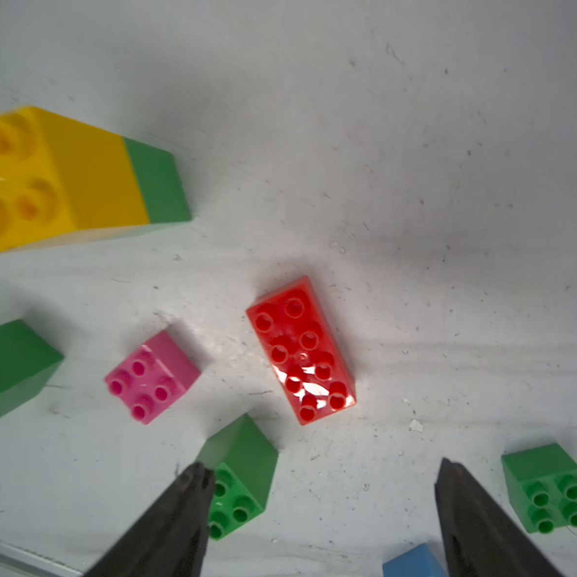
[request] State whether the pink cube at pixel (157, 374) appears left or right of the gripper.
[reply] Left for the pink cube at pixel (157, 374).
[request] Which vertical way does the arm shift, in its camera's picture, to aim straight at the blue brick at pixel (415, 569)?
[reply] The answer is down.
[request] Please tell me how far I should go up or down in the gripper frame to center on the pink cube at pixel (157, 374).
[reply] Move the gripper 2.1 cm down.
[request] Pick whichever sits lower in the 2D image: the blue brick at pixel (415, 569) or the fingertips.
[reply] The blue brick at pixel (415, 569) is lower in the 2D image.
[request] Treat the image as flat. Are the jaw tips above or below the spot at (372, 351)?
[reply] In the image, the jaw tips are below the spot at (372, 351).
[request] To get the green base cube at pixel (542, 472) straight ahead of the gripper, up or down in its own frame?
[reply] You'd move down.
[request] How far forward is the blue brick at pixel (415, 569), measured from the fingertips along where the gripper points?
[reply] About 4.4 cm, forward only.
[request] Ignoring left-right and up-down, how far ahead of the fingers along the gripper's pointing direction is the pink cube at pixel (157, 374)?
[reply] Looks like 6.9 cm.
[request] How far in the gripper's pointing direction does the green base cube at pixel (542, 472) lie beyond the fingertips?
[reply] About 5.3 cm.
